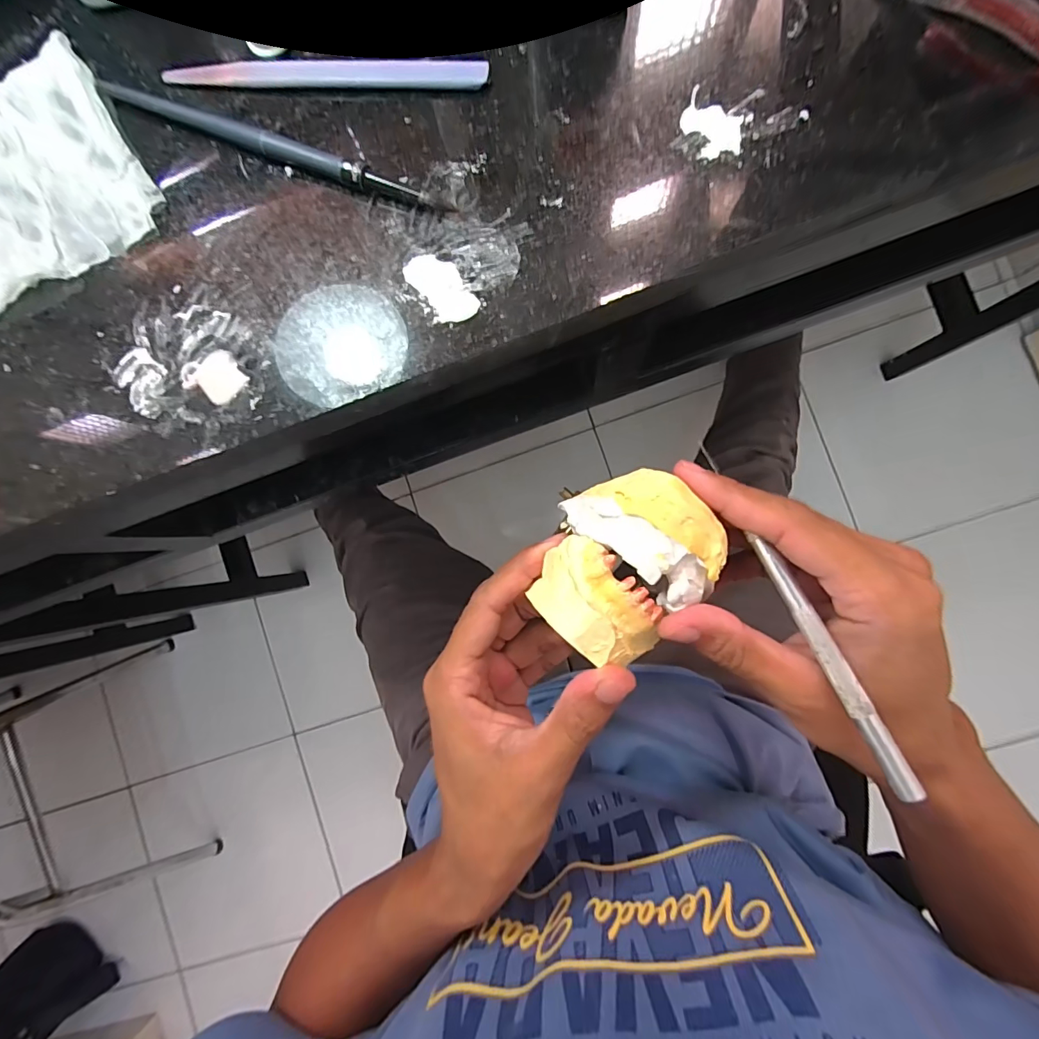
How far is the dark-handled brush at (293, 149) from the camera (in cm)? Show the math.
Edges: (97, 83), (446, 211)
True size across the line of sight: about 15.2 cm
Apparent size = sqrt((446 - 97)^2 + (211 - 83)^2) = 372 px
Focal length: about 460 px
Depth = focal length * true size / apparent size = 460 * 15.2 / 372 = 18.8 cm
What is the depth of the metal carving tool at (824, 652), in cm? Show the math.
Edges: (757, 535), (916, 802)
True size across the line of sight: about 11.7 cm
Apparent size = sqrt((916 - 757)^2 + (802 - 535)^2) = 311 px
Depth = focal length * true size / apparent size = 460 * 11.7 / 311 = 17.3 cm
